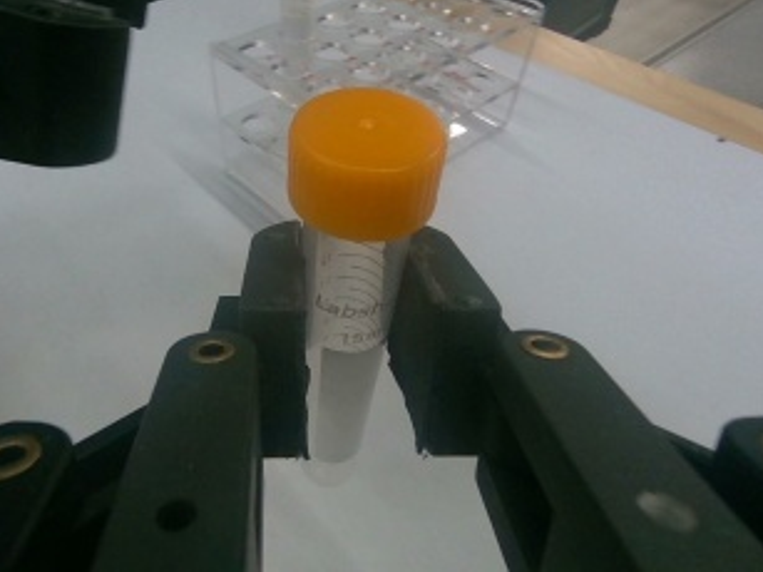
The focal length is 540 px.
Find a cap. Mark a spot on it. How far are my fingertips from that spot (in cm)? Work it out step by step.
Where the fingertips would meet: pixel (350, 305), depth ≈ 11.2 cm
Cap: pixel (369, 135), depth ≈ 7.0 cm
Ahead = object depth - fingertip depth = 7.0 - 11.2 = -4.2 cm
Right of the fingertips ≈ -0.1 cm
Down from the fingertips ≈ -2.4 cm
Straight-line distance = √(ahead² + right² + down²) = √((-4.2)² + (-0.1)² + (-2.4)²) = 4.8 cm
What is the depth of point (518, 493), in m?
0.072
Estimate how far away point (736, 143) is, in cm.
32.1
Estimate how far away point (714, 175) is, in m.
0.300
